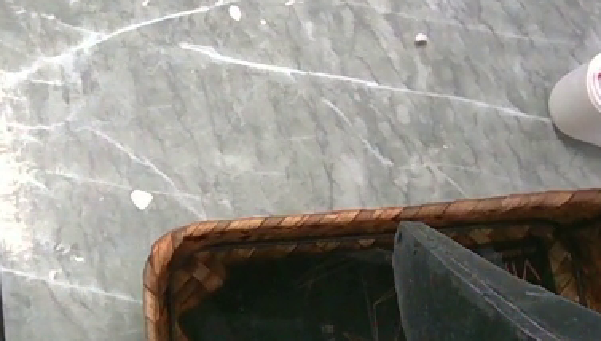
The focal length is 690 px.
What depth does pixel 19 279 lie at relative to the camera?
314 mm

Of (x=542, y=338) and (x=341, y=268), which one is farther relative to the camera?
(x=341, y=268)

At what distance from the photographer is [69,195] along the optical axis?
1.066 feet

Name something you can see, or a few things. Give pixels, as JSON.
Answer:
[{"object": "brown wicker tray", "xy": [418, 206]}]

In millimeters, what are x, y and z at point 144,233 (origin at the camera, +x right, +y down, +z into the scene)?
(-75, 30, 324)

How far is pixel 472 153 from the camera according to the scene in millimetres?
346

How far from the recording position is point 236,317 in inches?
12.43

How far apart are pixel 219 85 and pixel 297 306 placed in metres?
0.114

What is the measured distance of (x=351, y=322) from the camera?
31.9 cm

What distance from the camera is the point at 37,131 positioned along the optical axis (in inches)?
13.01

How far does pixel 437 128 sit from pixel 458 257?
0.758 feet

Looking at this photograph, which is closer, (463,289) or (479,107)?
(463,289)

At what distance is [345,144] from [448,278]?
0.225 meters

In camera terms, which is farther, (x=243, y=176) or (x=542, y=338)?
(x=243, y=176)

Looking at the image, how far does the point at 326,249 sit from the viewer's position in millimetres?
327

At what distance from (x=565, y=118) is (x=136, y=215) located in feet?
0.668

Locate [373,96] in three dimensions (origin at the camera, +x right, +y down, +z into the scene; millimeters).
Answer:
(35, -37, 348)

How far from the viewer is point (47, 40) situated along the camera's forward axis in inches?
13.43
